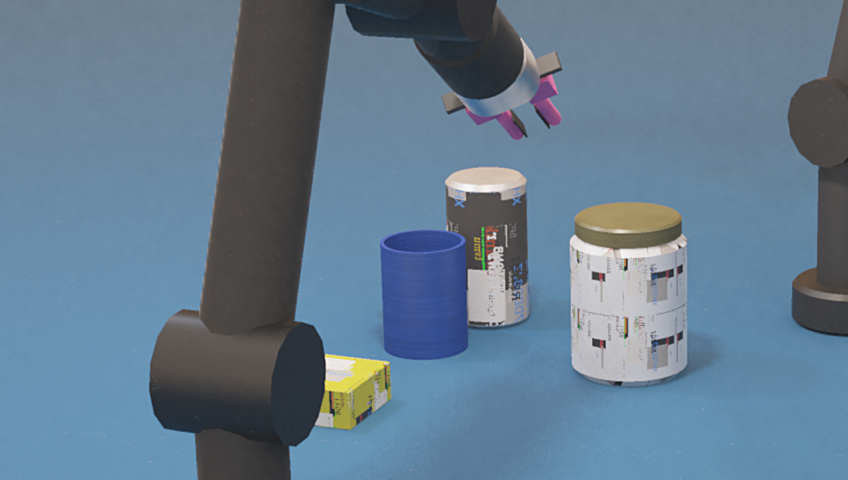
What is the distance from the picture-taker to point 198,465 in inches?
51.86

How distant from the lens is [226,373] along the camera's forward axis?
4.190 ft

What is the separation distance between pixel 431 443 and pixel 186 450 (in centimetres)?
17.5

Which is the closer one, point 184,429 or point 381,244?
point 184,429

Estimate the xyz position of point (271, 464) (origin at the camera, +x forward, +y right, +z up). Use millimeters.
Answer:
(1306, -85, -126)

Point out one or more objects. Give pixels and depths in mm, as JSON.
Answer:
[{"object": "can", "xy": [492, 243], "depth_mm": 1884}]

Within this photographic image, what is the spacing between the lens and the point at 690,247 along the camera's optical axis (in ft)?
6.945

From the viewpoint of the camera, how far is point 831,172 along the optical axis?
1.849 m

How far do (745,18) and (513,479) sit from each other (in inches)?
65.44

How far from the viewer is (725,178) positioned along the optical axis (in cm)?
234.7

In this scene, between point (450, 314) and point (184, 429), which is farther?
point (450, 314)

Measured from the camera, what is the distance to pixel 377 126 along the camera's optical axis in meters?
2.612

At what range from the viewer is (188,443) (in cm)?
168.2

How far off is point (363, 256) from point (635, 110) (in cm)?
62.3

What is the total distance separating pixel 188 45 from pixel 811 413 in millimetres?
1561

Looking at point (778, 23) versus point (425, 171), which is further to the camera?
point (778, 23)

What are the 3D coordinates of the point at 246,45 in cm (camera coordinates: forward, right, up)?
(130.9, -9.9, 10.9)

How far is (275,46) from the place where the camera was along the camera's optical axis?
4.271 feet
